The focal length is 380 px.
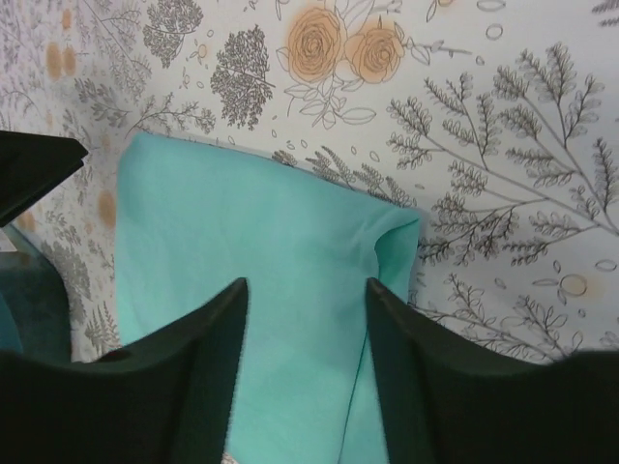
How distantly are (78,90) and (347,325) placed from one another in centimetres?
37.4

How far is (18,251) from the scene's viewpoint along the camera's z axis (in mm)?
511

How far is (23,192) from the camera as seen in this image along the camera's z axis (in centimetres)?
22.2

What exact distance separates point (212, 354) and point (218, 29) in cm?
23.6

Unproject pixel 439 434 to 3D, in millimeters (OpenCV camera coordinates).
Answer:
(21, 33, 62)

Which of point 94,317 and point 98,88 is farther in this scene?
point 94,317

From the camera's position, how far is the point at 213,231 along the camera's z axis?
25.5 cm

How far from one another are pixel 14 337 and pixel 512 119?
0.52m

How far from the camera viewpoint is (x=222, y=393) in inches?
4.04

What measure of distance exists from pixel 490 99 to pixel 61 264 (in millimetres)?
526

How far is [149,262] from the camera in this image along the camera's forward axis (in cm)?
31.0

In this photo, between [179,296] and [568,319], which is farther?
[179,296]

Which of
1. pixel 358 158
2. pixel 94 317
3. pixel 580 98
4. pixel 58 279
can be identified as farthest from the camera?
pixel 58 279

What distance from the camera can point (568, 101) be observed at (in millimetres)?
146

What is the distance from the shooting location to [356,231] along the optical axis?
0.19 metres

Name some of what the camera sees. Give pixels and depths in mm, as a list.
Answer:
- teal shirt [243,214]: 238 mm

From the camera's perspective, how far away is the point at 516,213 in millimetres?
163

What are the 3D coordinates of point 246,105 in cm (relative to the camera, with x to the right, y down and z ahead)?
(-4.2, -8.6, 24.9)
